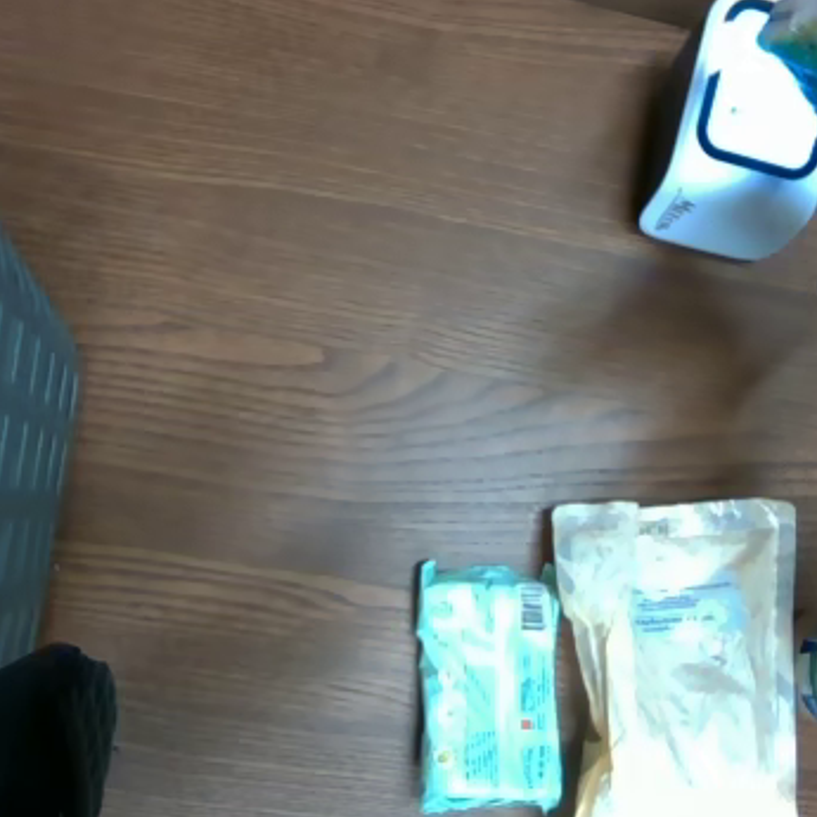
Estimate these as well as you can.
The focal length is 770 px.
If this photo were mirrored left-to-right, would the white barcode scanner then appear to the left of the teal packet located at x=491, y=609?
Options: no | yes
Answer: yes
In image coordinates where x increases rightward, what sign, positive or negative, does the horizontal displacement from the teal packet located at x=491, y=609 to the white barcode scanner have?
Options: negative | positive
Answer: positive
Which of the white barcode scanner or the teal packet located at x=491, y=609 sits with a smaller gap to the image's upper border?
Options: the white barcode scanner | the teal packet
Answer: the white barcode scanner
If fog creeps into the image from the top edge, which of the teal packet located at x=491, y=609 or the white barcode scanner is swallowed first?
Options: the teal packet | the white barcode scanner
Answer: the white barcode scanner
